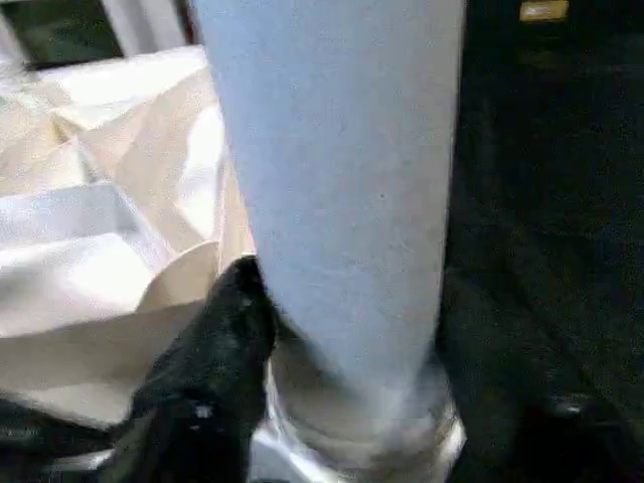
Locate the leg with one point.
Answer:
(332, 151)

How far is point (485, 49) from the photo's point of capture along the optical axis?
0.595m
